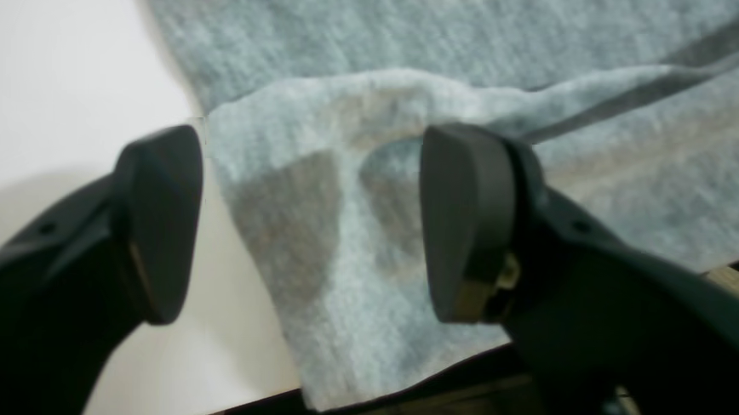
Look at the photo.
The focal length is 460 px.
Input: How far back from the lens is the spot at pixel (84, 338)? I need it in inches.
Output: 2.9 inches.
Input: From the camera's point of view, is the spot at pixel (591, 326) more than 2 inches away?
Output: Yes.
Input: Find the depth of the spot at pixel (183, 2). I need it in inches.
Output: 5.4 inches.
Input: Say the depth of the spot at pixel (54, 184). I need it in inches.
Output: 5.9 inches.
